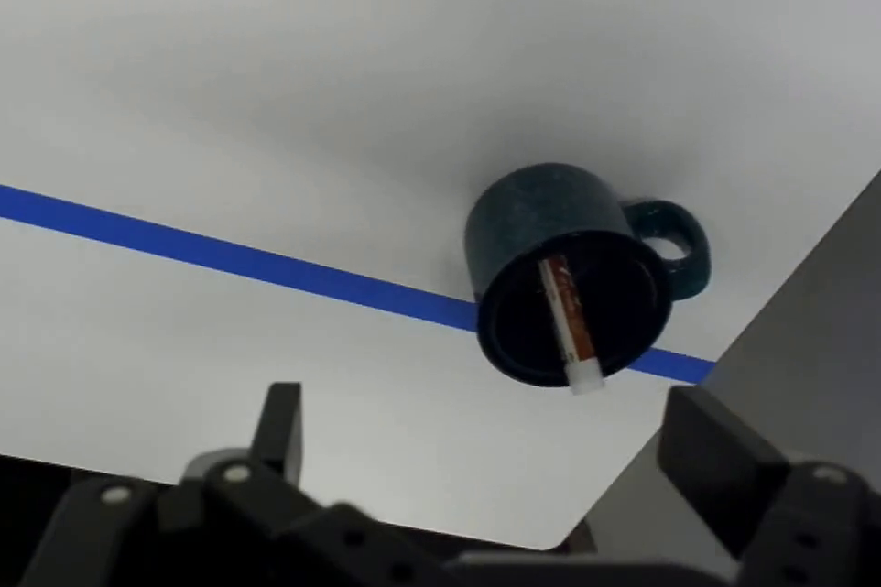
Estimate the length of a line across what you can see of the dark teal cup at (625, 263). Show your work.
Real span ≈ 12.8 cm
Opposite edges: (473, 287), (709, 251)
Span in pixels = √((709 − 473)² + (287 − 251)²) = 239 px
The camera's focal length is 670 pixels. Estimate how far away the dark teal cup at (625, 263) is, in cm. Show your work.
Depth = focal length × real span ÷ span in pixels = 670 × 12.8 ÷ 239 = 35.9 cm
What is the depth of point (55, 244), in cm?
43.4
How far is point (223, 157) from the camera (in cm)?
39.5
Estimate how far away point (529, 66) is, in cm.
36.1
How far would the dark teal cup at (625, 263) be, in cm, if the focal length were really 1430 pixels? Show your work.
Depth = focal length × real span ÷ span in pixels = 1430 × 12.8 ÷ 239 = 76.6 cm
